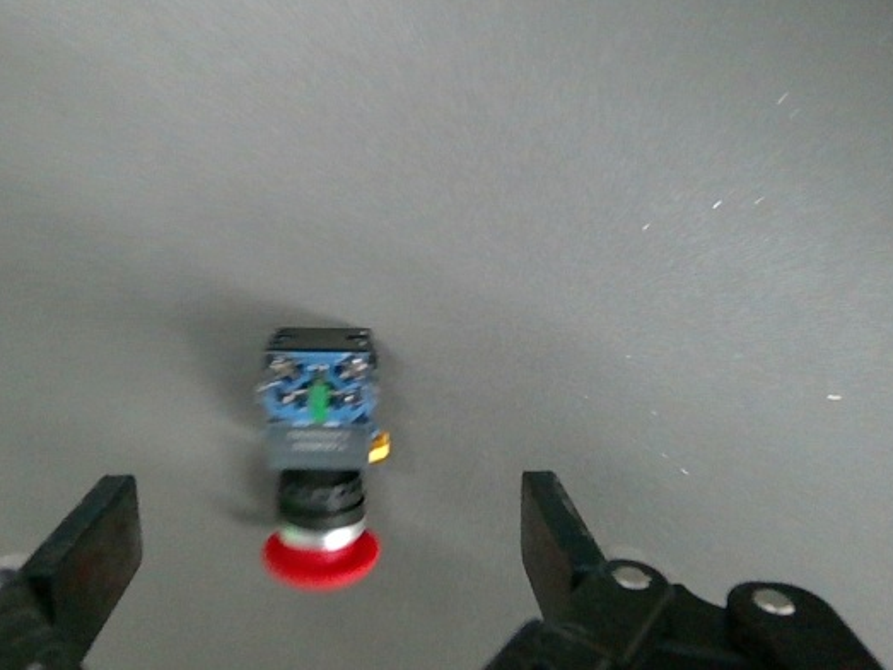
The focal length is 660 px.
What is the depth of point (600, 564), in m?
0.113
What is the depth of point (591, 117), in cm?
21.7
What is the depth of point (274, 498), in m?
0.240
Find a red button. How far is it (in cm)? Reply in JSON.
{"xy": [320, 554], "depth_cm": 21.4}
